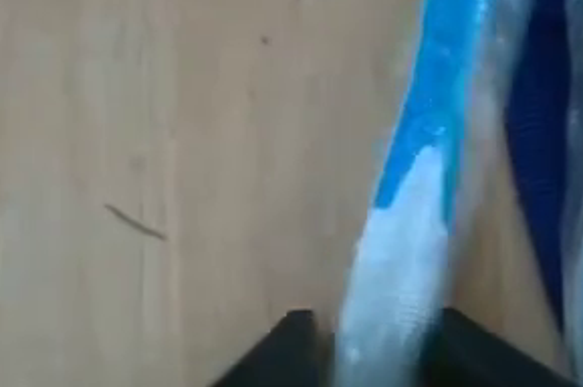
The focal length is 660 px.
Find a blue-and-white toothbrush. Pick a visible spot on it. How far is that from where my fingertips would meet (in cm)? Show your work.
Where the fingertips would meet: at (368, 332), depth: about 11.0 cm
Blue-and-white toothbrush: at (390, 313), depth: about 9.5 cm
Ahead = object depth - fingertip depth = 9.5 - 11.0 = -1.5 cm
Right of the fingertips: about 0.2 cm
Down from the fingertips: about -0.5 cm
Straight-line distance = sqrt(ahead^2 + right^2 + down^2) = sqrt((-1.5)^2 + 0.2^2 + (-0.5)^2) = 1.6 cm
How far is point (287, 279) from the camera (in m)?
0.113
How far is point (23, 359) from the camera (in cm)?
11.2
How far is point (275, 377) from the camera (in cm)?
7.8
